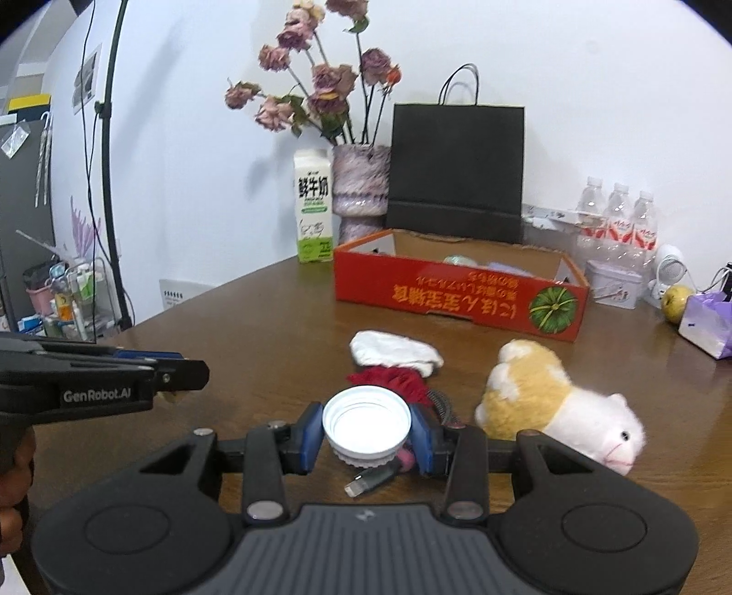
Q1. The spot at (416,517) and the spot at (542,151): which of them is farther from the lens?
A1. the spot at (542,151)

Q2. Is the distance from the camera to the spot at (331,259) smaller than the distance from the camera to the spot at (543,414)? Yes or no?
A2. no

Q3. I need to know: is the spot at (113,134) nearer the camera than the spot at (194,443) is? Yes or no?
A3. no

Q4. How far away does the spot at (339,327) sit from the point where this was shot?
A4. ~0.390 m

